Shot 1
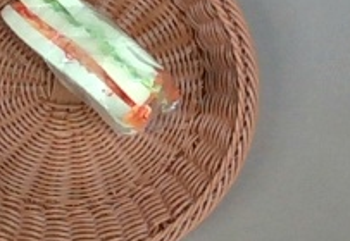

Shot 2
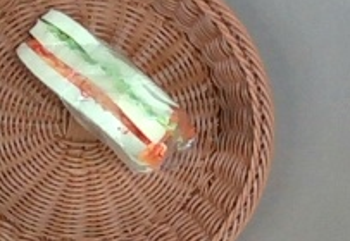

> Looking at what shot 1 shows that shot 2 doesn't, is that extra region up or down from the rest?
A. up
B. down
B. down
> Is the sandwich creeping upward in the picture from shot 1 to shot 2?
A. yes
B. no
B. no
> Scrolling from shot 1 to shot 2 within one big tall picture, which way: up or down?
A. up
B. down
A. up
